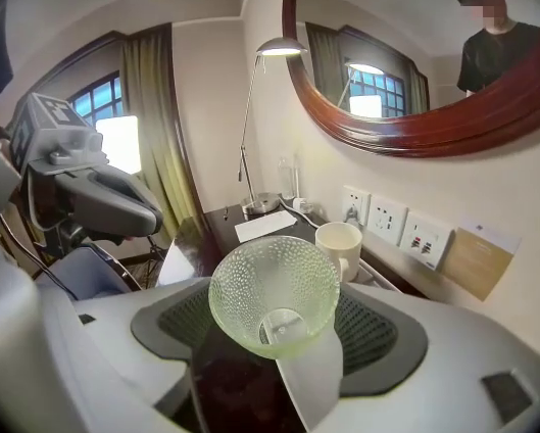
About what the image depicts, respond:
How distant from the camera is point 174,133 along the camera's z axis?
982 mm

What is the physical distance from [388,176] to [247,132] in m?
1.159

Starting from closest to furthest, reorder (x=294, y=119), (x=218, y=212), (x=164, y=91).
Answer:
(x=294, y=119)
(x=218, y=212)
(x=164, y=91)

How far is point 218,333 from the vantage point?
0.236 metres

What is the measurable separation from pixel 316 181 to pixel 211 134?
980 millimetres

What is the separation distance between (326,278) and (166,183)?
1.459 metres

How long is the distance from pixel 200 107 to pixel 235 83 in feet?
1.123

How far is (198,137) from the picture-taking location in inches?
41.33

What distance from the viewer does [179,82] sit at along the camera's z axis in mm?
826

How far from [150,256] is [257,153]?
169.9 cm

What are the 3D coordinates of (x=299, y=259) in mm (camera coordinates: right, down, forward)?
(22, 33, 115)

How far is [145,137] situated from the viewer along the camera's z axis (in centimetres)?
97.3

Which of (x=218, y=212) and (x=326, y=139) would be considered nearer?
(x=326, y=139)

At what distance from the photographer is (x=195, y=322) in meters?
0.085

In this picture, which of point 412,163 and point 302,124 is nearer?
point 412,163

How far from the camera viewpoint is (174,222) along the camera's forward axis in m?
1.350

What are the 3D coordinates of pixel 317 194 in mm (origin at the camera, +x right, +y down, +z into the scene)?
(180, -81, 552)

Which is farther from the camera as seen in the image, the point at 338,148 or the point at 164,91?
the point at 164,91

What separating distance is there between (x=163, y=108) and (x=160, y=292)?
4.650 ft

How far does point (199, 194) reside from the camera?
4.054ft

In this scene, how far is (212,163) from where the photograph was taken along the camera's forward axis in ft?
3.834

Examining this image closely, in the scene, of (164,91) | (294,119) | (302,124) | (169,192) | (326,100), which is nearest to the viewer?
(326,100)

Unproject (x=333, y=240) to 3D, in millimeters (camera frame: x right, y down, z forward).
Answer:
(118, 46, 275)
